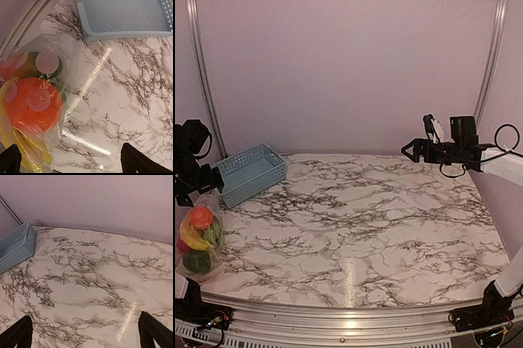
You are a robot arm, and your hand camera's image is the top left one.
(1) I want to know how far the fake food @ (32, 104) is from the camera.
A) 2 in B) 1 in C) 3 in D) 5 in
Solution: D)
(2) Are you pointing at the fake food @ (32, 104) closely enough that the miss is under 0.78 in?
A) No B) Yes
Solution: A)
